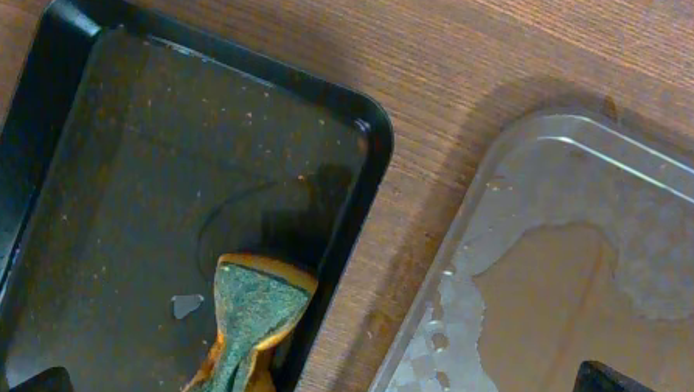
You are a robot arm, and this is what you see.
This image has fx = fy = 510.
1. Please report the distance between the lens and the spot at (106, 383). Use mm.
290 mm.
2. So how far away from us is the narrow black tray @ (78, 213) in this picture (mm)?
The depth is 288 mm.
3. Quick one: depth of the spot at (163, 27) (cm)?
It's roughly 27.1 cm from the lens.
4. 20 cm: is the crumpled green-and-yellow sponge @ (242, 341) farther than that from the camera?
Yep.
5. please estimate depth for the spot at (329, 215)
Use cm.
Maybe 29.2 cm.
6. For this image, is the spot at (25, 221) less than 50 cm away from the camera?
Yep.
